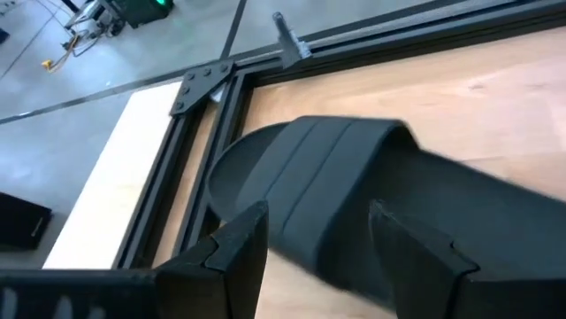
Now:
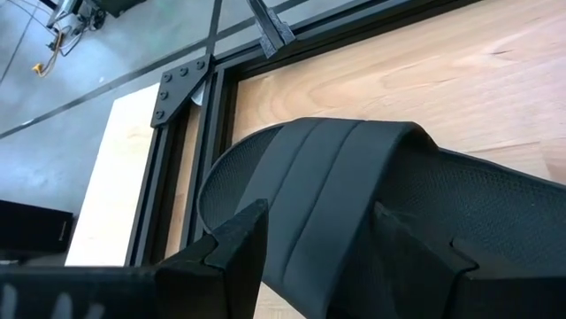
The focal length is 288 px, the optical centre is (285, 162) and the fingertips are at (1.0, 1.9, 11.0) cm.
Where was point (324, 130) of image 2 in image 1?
[323, 128]
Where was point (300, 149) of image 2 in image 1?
[301, 142]
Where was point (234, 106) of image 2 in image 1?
[248, 108]
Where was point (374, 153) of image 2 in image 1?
[363, 147]
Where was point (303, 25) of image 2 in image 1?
[321, 46]
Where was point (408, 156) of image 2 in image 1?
[392, 152]
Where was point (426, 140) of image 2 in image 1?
[409, 140]
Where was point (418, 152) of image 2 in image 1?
[401, 149]
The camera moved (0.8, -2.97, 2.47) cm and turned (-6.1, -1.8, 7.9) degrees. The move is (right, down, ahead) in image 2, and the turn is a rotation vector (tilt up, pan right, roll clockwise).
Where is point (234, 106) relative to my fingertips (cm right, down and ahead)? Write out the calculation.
In image 1: (248, 108)
Lens distortion: small
With the camera's turn undone = (248, 108) rotated by (6.1, 1.8, -7.9) degrees = (247, 81)
Parallax in y = 81 − 106 = -25 px
Pixels from centre = 81 − 162 = -81 px
Depth = (focal length × move down − pixels from centre × move ahead) / parallax = (288 × (-2.97) − (-81) × 2.47) / (-25) = (-855.36 − (-200.07)) / (-25) = -655.29 / (-25) = 26.2 cm
Right of the camera = (x − centre x) × depth / focal length = (234 − 285) × 26.2 / 288 = -4.6 cm
Down from the camera = (y − centre y) × depth / focal length = (106 − 162) × 26.2 / 288 = -5.1 cm
Offset = (right, down, depth) − fingertips = (-4.6, -5.1, 26.2) − (1.0, 1.9, 11.0) = (-5.6, -7.0, 15.2) cm
Would the fingertips close on that exact spot? no
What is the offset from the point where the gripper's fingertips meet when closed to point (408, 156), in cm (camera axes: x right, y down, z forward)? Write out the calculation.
In image 1: (392, 152)
Lens distortion: small
With the camera's turn undone = (392, 152) rotated by (6.1, 1.8, -7.9) degrees = (399, 105)
Parallax in y = 105 − 156 = -51 px
Pixels from centre = 105 − 162 = -57 px
Depth = (focal length × move down − pixels from centre × move ahead) / parallax = (288 × (-2.97) − (-57) × 2.47) / (-51) = (-855.36 − (-140.79)) / (-51) = -714.57 / (-51) = 14.0 cm
Right of the camera = (x − centre x) × depth / focal length = (408 − 285) × 14.0 / 288 = 6.0 cm
Down from the camera = (y − centre y) × depth / focal length = (156 − 162) × 14.0 / 288 = -0.3 cm
Offset = (right, down, depth) − fingertips = (6.0, -0.3, 14.0) − (1.0, 1.9, 11.0) = (5.0, -2.2, 3.0) cm
Would the fingertips close on that exact spot? no
